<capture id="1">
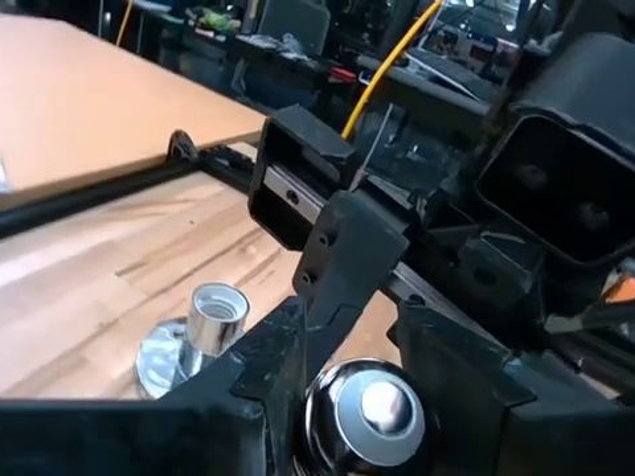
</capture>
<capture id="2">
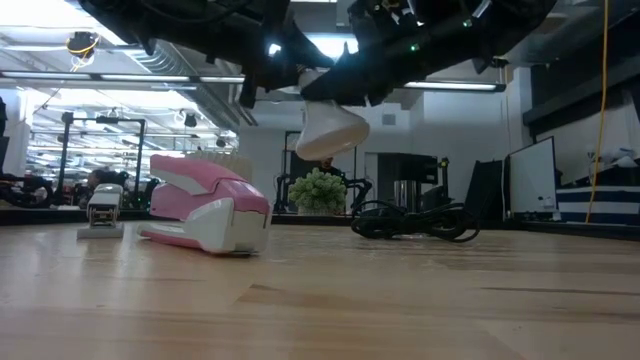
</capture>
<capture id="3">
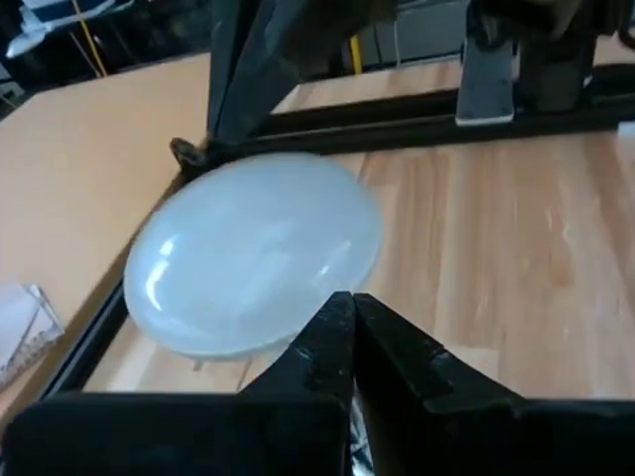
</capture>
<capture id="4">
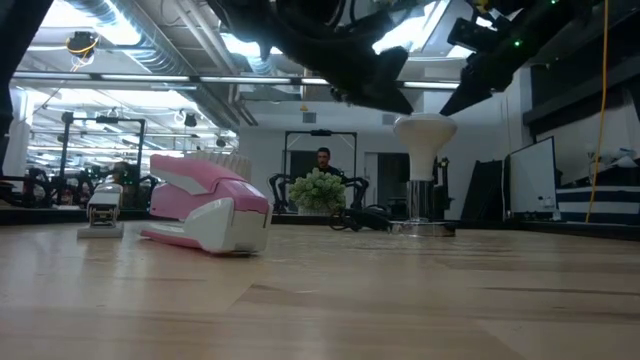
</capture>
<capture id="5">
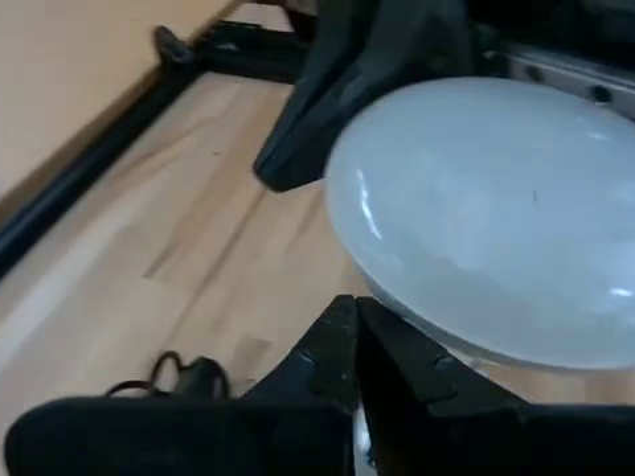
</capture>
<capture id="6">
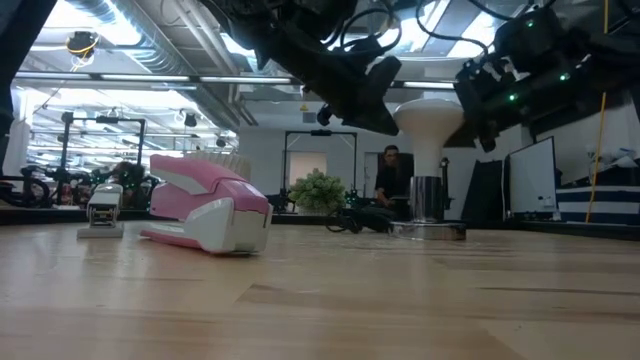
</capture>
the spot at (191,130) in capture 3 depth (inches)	25.2
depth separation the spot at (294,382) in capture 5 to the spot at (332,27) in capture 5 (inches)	3.7
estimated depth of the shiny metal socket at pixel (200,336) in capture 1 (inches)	11.5
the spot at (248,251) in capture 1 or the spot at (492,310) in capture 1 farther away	spot at (248,251) in capture 1
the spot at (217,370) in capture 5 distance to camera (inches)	9.5
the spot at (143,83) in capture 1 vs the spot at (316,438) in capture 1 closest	spot at (316,438) in capture 1
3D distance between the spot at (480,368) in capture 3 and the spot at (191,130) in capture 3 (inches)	21.0
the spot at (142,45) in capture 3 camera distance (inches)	116.3
